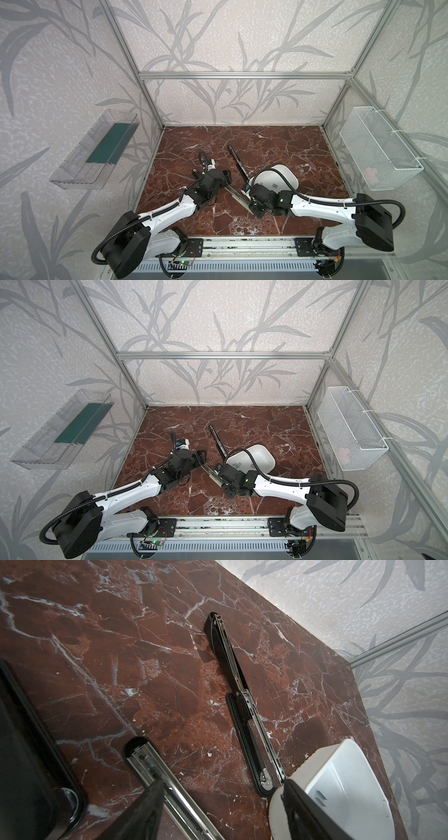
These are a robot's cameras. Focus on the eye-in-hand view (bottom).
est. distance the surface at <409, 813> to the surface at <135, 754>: 31 inches.
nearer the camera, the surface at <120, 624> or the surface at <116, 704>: The surface at <116, 704>.
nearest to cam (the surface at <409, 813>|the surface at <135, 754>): The surface at <135, 754>.
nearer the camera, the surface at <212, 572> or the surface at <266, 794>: The surface at <266, 794>.
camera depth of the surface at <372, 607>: 20 inches.
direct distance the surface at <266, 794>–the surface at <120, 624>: 12 inches.
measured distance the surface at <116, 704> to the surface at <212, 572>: 14 inches.
